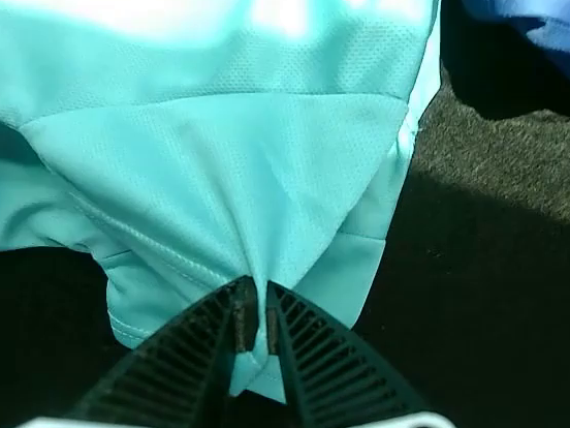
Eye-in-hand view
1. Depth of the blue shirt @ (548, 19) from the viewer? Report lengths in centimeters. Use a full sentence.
The depth of the blue shirt @ (548, 19) is 17.2 cm.
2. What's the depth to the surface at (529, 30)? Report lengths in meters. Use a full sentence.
From the lens, the surface at (529, 30) is about 0.175 m away.
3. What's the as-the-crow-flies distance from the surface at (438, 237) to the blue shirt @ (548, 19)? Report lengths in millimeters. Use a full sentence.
The distance of the surface at (438, 237) from the blue shirt @ (548, 19) is about 105 mm.
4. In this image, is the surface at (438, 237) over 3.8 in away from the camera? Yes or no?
yes
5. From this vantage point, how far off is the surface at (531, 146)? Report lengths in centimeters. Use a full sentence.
Measured from the camera, the surface at (531, 146) is 23.1 cm away.
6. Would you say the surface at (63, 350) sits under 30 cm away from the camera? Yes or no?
yes
